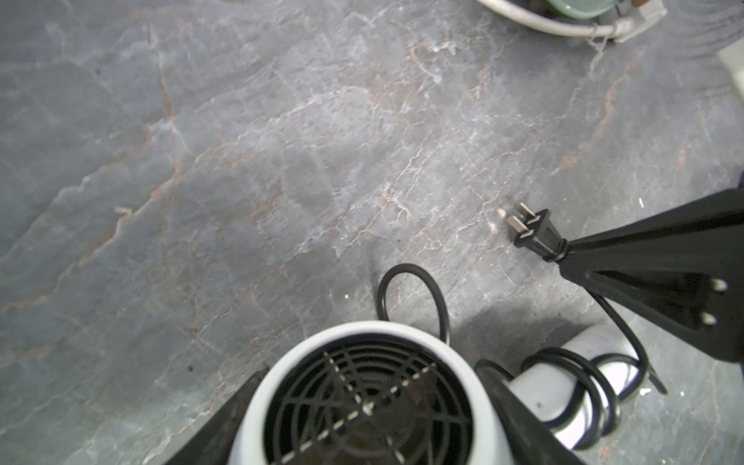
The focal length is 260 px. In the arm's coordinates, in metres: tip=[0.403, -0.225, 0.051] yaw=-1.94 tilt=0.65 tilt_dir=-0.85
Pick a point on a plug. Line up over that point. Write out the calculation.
Plug: pixel (538, 236)
Where the gripper would land: (341, 344)
Gap right in the image ≈ 0.124 m
Gap up in the image ≈ 0.056 m
Image right, in the arm's axes = (cos(yaw), sin(yaw)) = (cos(-1.94), sin(-1.94)) = (-0.361, -0.933)
Image up, in the arm's axes = (-sin(yaw), cos(yaw)) = (0.933, -0.361)
Move = gap right * image right + gap up * image up = 0.124 * (-0.361, -0.933) + 0.056 * (0.933, -0.361) = (0.007, -0.136) m
Target = tip + move = (0.403, -0.225) + (0.007, -0.136) = (0.410, -0.361) m
Distance to move = sqrt(0.007^2 + (-0.136)^2) = 0.136 m
Lined up to begin with (within 0.02 m)? 0.136 >= 0.02, so no
